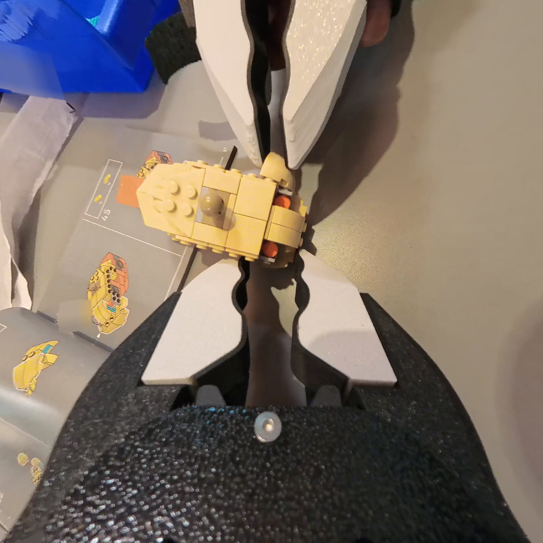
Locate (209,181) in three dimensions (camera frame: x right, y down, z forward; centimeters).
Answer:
(-2.8, -4.0, 10.2)

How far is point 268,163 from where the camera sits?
106 millimetres

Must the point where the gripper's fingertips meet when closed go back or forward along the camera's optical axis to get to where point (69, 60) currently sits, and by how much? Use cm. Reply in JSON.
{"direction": "forward", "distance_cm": 5.3}

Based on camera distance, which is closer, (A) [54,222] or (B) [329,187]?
(B) [329,187]

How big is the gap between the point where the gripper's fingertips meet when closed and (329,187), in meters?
0.061

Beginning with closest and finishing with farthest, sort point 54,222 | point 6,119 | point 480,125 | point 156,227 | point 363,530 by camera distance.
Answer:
point 363,530 → point 156,227 → point 480,125 → point 54,222 → point 6,119

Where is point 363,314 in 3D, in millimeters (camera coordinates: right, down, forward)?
(33, 16, 83)

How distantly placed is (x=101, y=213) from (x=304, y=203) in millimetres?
179

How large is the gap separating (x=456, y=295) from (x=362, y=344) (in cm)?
8.7

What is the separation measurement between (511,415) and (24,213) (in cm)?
40.3

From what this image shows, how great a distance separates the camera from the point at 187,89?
20.4 cm

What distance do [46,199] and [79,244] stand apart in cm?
8.0

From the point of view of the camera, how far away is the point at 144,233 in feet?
0.605

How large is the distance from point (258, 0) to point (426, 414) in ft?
0.509

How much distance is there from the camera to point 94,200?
20.6 centimetres

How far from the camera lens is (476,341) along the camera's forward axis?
0.382ft

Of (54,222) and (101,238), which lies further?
(54,222)

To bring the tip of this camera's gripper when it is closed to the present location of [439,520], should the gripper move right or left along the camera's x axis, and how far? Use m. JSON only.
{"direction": "right", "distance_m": 0.029}

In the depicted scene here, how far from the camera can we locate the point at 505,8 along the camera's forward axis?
0.141 metres

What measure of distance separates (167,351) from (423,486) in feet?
0.220

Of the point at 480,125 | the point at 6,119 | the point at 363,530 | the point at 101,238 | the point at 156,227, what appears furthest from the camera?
the point at 6,119

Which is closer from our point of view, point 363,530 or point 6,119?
point 363,530

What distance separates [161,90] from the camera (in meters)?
0.212

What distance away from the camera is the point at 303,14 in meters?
0.080

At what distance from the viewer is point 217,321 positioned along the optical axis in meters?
0.079

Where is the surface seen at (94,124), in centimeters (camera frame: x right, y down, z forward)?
(-17.8, -14.8, 22.9)

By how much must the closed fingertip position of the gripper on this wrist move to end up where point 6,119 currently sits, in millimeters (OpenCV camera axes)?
(-321, -174, 134)
